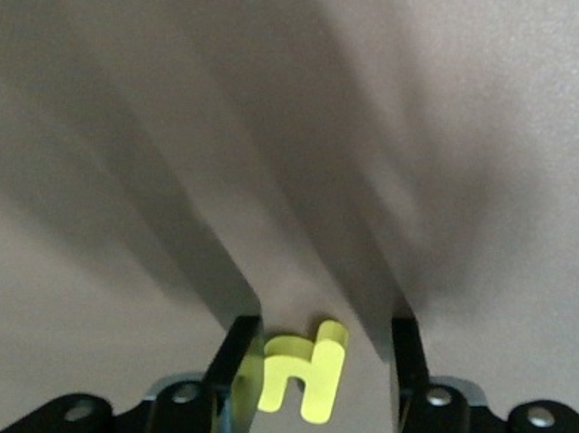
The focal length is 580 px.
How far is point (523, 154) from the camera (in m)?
0.126
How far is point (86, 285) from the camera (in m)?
0.161
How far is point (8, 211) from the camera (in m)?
0.152
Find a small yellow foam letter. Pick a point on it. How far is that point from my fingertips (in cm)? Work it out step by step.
Where the fingertips would meet: at (327, 367), depth ≈ 16.4 cm
Small yellow foam letter: at (315, 362), depth ≈ 15.5 cm
Ahead = object depth - fingertip depth = 15.5 - 16.4 = -0.9 cm
Right of the fingertips ≈ -0.3 cm
Down from the fingertips ≈ -0.5 cm
Distance = sqrt(ahead^2 + right^2 + down^2) = sqrt((-0.9)^2 + (-0.3)^2 + (-0.5)^2) = 1.1 cm
